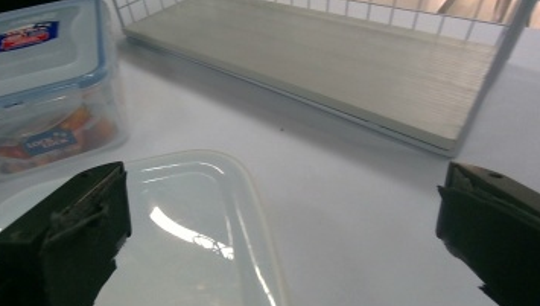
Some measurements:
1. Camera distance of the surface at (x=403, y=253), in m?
0.188m
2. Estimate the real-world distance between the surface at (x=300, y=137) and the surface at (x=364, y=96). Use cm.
6.2cm
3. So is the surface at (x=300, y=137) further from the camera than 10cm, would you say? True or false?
true
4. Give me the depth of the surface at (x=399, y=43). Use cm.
33.0cm
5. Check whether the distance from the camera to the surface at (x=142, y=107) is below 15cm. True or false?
false
